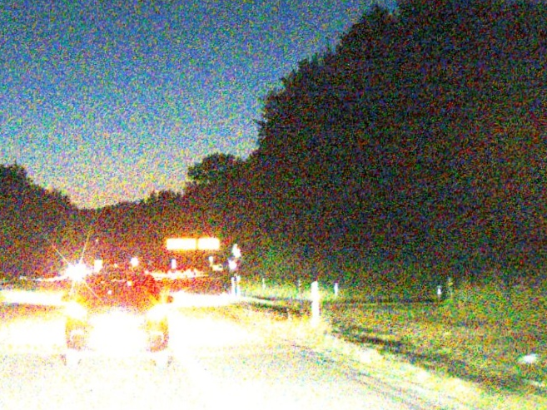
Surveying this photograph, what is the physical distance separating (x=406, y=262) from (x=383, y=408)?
62.5 metres

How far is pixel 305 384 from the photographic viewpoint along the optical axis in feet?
62.9

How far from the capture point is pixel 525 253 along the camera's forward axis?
223 ft

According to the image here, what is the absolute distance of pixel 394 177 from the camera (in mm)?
75802

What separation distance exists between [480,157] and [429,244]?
7128 mm

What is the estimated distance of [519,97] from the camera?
231 ft

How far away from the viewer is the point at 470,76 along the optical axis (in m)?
71.8

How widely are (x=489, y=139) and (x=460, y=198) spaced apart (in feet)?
11.0

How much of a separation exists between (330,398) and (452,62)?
195ft

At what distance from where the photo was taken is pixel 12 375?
65.2ft

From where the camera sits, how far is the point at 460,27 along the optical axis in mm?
77831

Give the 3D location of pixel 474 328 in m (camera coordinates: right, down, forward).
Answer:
(5.09, 3.02, 35.08)

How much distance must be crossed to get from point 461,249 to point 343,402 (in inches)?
2222

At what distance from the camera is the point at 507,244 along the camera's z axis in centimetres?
7105

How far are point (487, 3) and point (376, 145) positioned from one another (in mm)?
9856

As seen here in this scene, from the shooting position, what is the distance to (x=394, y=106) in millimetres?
78181

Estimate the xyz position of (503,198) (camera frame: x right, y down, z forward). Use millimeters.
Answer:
(11426, -279, 69491)

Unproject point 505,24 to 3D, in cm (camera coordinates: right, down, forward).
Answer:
(1294, -963, 7845)
